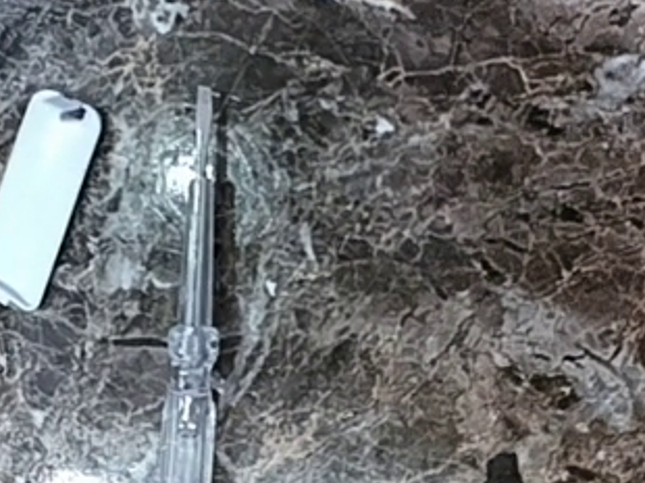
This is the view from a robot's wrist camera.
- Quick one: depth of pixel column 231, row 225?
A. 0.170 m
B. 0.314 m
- A. 0.170 m
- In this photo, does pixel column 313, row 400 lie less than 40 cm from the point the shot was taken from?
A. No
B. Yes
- B. Yes
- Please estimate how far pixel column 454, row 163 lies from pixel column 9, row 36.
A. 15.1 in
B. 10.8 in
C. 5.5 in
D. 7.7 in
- C. 5.5 in
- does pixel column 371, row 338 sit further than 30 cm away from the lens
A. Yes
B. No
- B. No
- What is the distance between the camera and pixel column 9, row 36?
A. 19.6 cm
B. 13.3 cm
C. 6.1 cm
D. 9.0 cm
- A. 19.6 cm
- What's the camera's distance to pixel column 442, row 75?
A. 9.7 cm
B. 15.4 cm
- B. 15.4 cm
